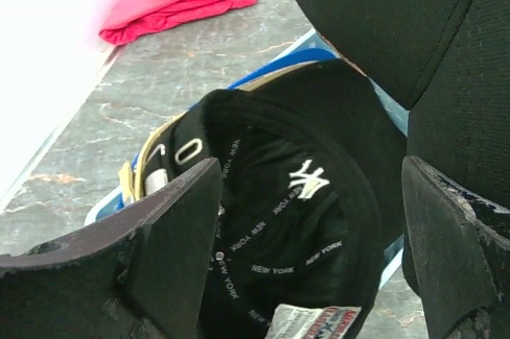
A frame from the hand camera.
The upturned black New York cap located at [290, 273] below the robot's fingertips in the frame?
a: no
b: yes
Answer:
b: yes
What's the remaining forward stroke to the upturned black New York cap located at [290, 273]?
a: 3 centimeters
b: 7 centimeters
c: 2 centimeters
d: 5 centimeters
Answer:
a: 3 centimeters
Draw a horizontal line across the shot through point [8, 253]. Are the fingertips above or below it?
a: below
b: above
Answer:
b: above
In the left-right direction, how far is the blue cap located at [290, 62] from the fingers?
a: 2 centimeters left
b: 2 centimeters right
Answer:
a: 2 centimeters left
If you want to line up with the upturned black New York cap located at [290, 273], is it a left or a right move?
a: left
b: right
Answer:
a: left
